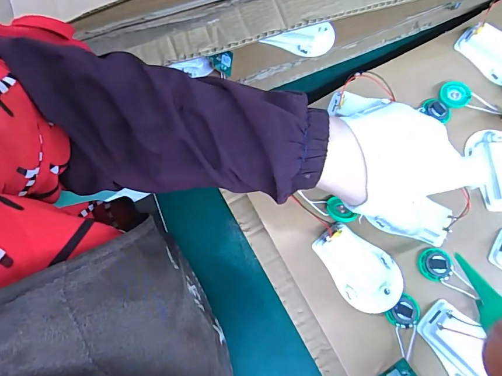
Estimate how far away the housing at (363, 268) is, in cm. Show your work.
Edges: (326, 232), (391, 308)
Actual size ≈ 8.6 cm
Apparent size = √((391 - 326)² + (308 - 232)²) = 100 px
Focal length ≈ 340 px
Depth = focal length × actual size / apparent size = 340 × 8.6 / 100 = 29.2 cm
